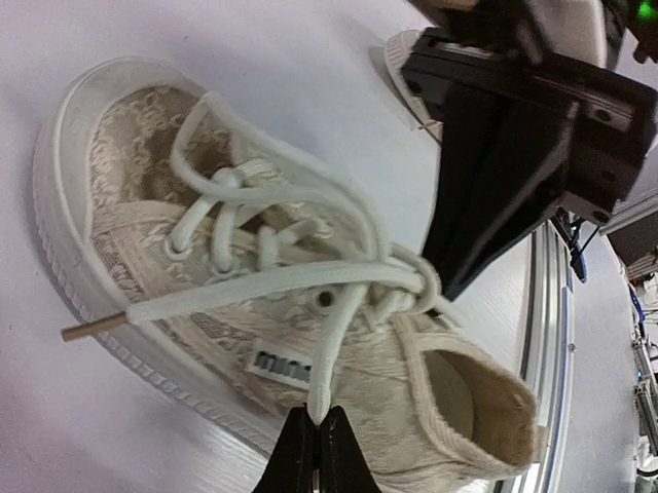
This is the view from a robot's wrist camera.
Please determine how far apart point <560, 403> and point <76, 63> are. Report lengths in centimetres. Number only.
47.1
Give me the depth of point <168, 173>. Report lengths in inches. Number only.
4.8
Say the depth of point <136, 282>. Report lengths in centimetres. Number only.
9.1
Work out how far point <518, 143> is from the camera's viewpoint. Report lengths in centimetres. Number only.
9.6
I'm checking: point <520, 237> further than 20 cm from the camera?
No.
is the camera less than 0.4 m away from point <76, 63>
Yes.
